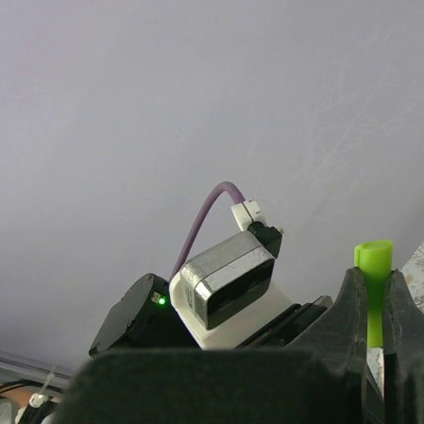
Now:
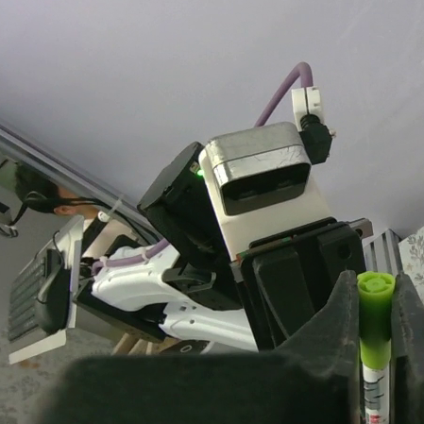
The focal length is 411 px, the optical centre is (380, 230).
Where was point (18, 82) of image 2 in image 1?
out of view
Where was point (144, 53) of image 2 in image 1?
[57, 220]
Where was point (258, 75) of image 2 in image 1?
[175, 211]
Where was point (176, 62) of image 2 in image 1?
[91, 220]
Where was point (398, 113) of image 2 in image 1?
[317, 211]
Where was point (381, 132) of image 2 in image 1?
[306, 232]
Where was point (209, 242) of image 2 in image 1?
hidden
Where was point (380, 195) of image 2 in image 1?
[322, 290]
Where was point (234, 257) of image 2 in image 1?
hidden
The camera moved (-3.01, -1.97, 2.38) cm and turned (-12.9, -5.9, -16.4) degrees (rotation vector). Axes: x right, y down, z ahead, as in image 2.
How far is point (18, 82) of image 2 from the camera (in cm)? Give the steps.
Match in image 1: out of view, so can't triangulate
Depth by eye ≈ 56.8 cm
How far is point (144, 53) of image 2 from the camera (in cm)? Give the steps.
Match in image 1: (57, 220)
Lens distortion: too large to triangulate
Depth by eye ≈ 55.9 cm
